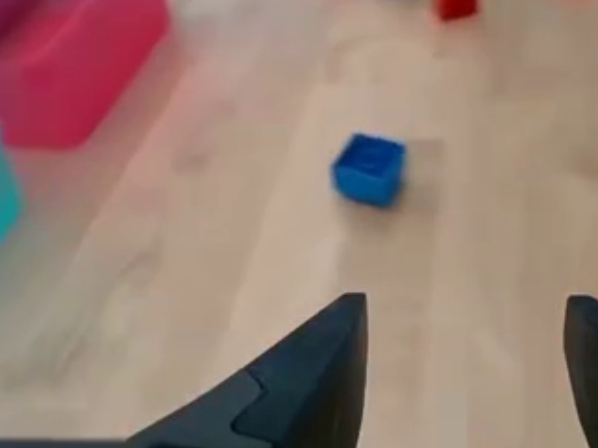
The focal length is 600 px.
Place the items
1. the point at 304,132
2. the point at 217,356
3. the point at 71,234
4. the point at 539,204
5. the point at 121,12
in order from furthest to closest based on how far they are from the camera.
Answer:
the point at 121,12 > the point at 304,132 > the point at 71,234 > the point at 539,204 > the point at 217,356

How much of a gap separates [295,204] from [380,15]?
0.207 meters

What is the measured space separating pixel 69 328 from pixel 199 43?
24.7 cm

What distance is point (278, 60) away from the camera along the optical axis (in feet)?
1.451

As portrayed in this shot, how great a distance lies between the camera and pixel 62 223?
14.15 inches

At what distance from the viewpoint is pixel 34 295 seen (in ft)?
1.072

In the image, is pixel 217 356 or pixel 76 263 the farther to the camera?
pixel 76 263

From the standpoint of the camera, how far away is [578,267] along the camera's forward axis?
28.4cm

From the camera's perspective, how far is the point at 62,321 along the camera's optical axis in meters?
0.313

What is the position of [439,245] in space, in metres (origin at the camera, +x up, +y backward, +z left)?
(-0.011, -0.308, -0.074)

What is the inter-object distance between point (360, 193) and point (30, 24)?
1.055 ft

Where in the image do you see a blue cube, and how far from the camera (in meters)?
[367,167], 0.327 meters

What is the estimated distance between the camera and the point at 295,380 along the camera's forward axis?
74mm

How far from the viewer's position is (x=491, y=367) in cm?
25.8

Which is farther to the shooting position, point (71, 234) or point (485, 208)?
point (71, 234)

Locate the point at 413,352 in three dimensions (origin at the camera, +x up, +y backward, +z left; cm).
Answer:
(-5.9, -26.9, -5.3)

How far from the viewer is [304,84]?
0.419m

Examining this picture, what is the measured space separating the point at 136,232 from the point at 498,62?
0.264 meters
